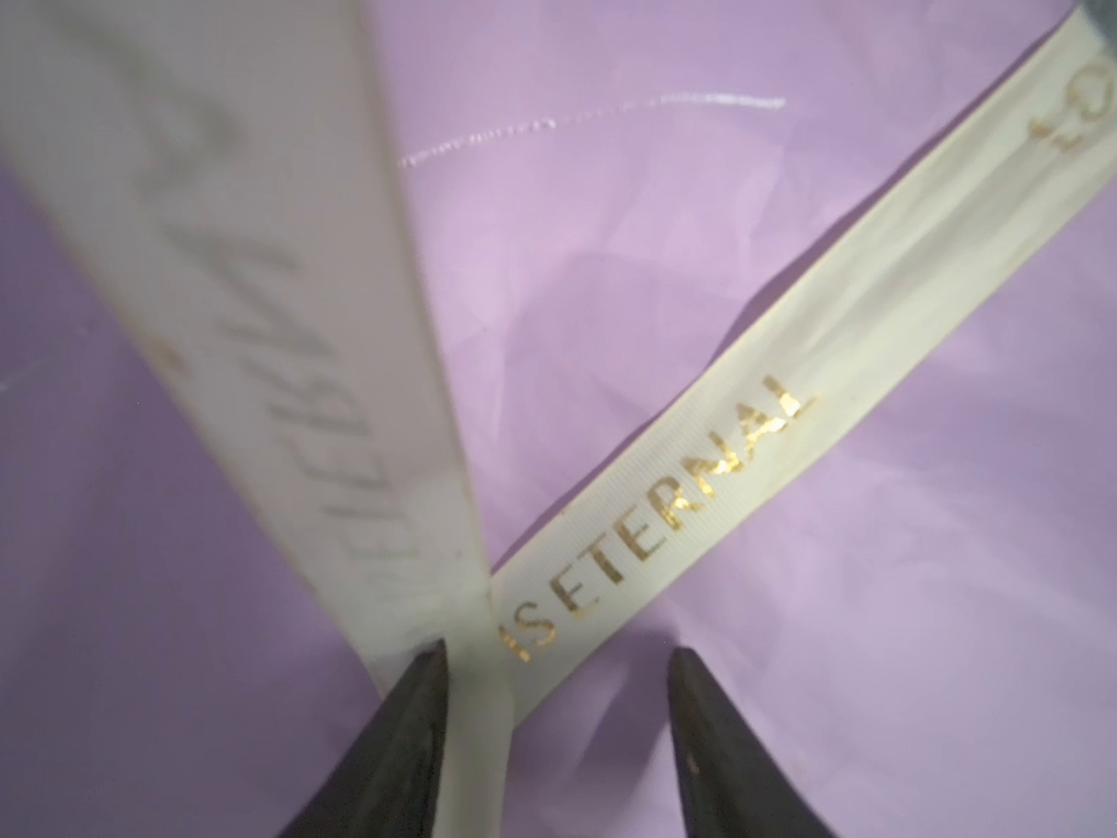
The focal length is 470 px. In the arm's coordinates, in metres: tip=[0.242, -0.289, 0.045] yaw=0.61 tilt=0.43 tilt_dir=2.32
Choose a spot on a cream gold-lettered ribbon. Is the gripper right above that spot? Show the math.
Cream gold-lettered ribbon: pixel (1002, 184)
Spot straight below the gripper: (543, 682)
Offset right in the picture ~ 0.079 m
Offset up in the picture ~ 0.087 m
Picture right, in the arm's axes = (cos(yaw), sin(yaw)) = (cos(0.61), sin(0.61)) = (0.820, 0.573)
Picture up, in the arm's axes = (-sin(yaw), cos(yaw)) = (-0.573, 0.820)
Move = offset right * picture right + offset up * picture up = 0.079 * (0.820, 0.573) + 0.087 * (-0.573, 0.820) = (0.015, 0.117) m
New position = tip + move = (0.242, -0.289) + (0.015, 0.117) = (0.257, -0.172) m
Length of the move = sqrt(0.015**2 + 0.117**2) = 0.118 m
Lined up (within 0.02 m)? 0.118 >= 0.02, so no
